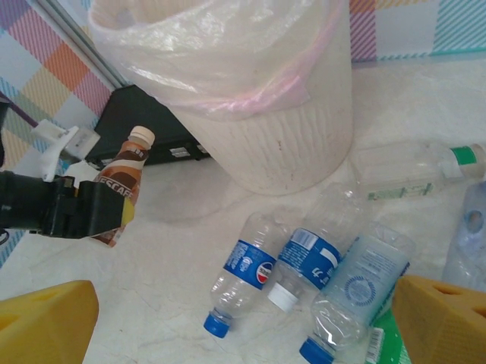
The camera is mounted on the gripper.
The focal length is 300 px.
From the camera's spot, on which side of the white-capped bottle @ 411,168 should I tell someone to look for the brown bottle @ 122,174, right or left?
left
If this photo were rotated 90 degrees counterclockwise, would the white-capped bottle @ 411,168 be above or below the brown bottle @ 122,174?
above
